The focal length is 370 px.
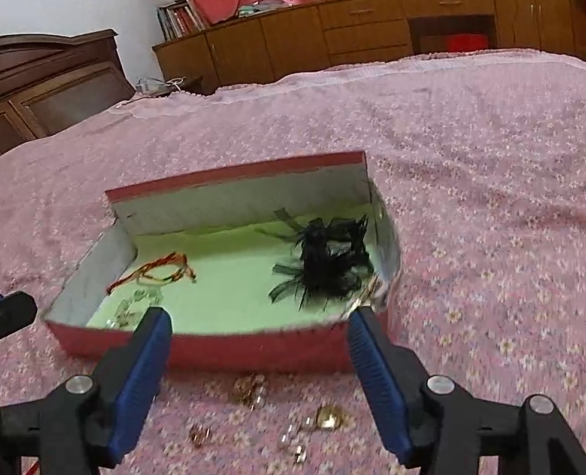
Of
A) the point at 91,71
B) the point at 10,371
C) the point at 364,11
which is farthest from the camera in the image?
the point at 364,11

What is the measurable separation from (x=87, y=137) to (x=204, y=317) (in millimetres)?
887

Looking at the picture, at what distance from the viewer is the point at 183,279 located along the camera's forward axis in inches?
13.32

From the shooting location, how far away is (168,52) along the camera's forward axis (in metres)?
2.144

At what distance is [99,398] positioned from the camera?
68 millimetres

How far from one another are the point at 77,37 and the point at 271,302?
183.6cm

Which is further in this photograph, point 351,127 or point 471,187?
point 351,127

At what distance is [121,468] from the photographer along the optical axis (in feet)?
0.593

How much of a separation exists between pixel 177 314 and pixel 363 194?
19.3cm

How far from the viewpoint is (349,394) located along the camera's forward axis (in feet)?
0.689

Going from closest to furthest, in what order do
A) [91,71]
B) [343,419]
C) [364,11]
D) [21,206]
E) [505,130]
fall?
[343,419] < [505,130] < [21,206] < [91,71] < [364,11]

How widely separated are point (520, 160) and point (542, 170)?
0.029 m

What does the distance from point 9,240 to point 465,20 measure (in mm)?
2440

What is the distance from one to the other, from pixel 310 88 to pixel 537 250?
2.838ft

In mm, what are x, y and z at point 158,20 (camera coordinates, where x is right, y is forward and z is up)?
(-936, 2178, 1559)

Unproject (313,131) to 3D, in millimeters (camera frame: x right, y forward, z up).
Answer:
(32, 539, 160)

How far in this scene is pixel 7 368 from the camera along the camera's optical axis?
10.36 inches

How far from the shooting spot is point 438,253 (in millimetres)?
280

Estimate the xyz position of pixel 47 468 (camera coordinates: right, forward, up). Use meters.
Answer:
(-0.042, 0.045, -0.043)

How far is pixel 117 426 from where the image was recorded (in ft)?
0.210

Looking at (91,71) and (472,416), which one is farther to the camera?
(91,71)

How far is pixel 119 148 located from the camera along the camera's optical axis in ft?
2.426

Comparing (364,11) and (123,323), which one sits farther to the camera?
(364,11)
